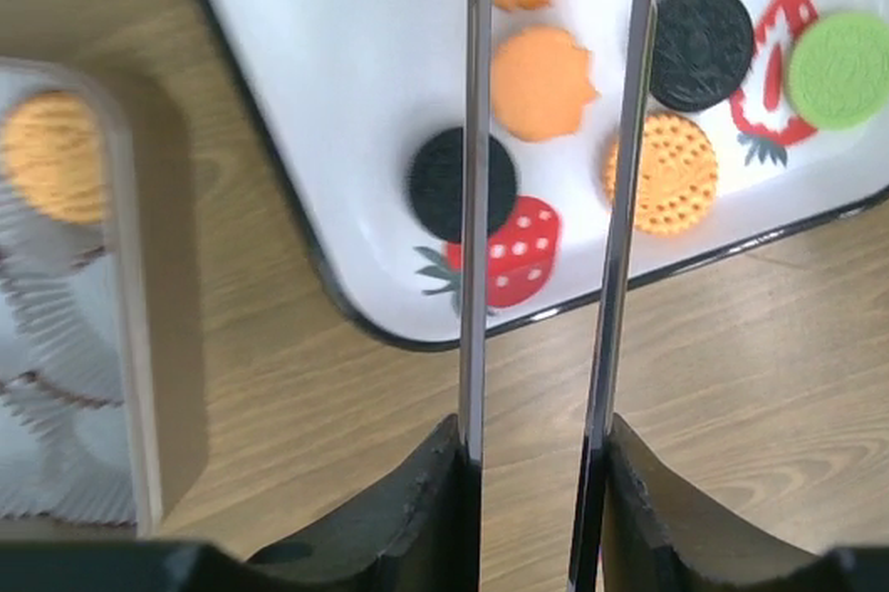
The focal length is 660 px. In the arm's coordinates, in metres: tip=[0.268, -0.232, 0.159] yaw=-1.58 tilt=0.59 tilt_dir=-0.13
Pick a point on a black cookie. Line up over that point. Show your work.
Black cookie: at (705, 36)
Where the gripper would land: (510, 298)
Offset right in the picture ≈ 0.077 m
Offset up in the picture ≈ 0.103 m
Picture right, in the arm's axes = (cos(yaw), sin(yaw)) = (cos(-1.58), sin(-1.58)) = (-0.009, -1.000)
Picture up, in the arm's axes = (-sin(yaw), cos(yaw)) = (1.000, -0.009)
Move = offset right * picture right + offset up * picture up = 0.077 * (-0.009, -1.000) + 0.103 * (1.000, -0.009) = (0.102, -0.078) m
Target = tip + move = (0.268, -0.232) + (0.102, -0.078) = (0.370, -0.310) m
Distance to move = sqrt(0.102^2 + (-0.078)^2) = 0.128 m
Lined up already (within 0.02 m)? 0.128 >= 0.02, so no
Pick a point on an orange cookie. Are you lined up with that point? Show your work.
Orange cookie: at (678, 165)
Where the gripper would land: (510, 298)
Offset right in the picture ≈ 0.070 m
Offset up in the picture ≈ 0.055 m
Picture right, in the arm's axes = (cos(yaw), sin(yaw)) = (cos(-1.58), sin(-1.58)) = (-0.009, -1.000)
Picture up, in the arm's axes = (-sin(yaw), cos(yaw)) = (1.000, -0.009)
Move = offset right * picture right + offset up * picture up = 0.070 * (-0.009, -1.000) + 0.055 * (1.000, -0.009) = (0.054, -0.070) m
Target = tip + move = (0.268, -0.232) + (0.054, -0.070) = (0.322, -0.302) m
Distance to move = sqrt(0.054^2 + (-0.070)^2) = 0.088 m
Lined up (within 0.02 m)? 0.088 >= 0.02, so no
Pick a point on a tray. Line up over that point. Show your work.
Tray: at (343, 34)
Where the gripper would land: (510, 298)
Offset right in the picture ≈ -0.062 m
Offset up in the picture ≈ 0.104 m
Picture right, in the arm's axes = (cos(yaw), sin(yaw)) = (cos(-1.58), sin(-1.58)) = (-0.009, -1.000)
Picture up, in the arm's axes = (-sin(yaw), cos(yaw)) = (1.000, -0.009)
Move = offset right * picture right + offset up * picture up = -0.062 * (-0.009, -1.000) + 0.104 * (1.000, -0.009) = (0.105, 0.061) m
Target = tip + move = (0.268, -0.232) + (0.105, 0.061) = (0.373, -0.171) m
Distance to move = sqrt(0.105^2 + 0.061^2) = 0.121 m
Lined up already (within 0.02 m)? 0.121 >= 0.02, so no
